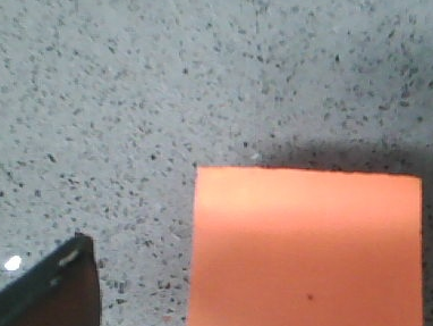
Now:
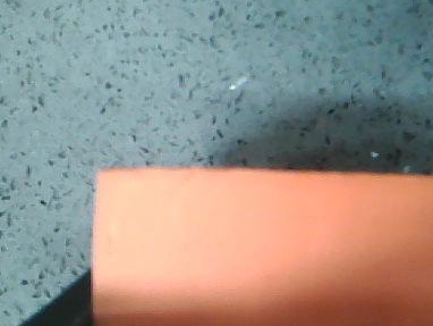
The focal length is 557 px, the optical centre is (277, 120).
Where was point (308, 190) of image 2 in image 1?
moved
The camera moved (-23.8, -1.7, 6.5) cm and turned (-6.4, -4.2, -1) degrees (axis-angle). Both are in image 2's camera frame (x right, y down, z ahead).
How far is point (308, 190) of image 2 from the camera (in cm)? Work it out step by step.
Same point in image 1: it moved, so can't triangulate
Depth ≈ 8.2 cm
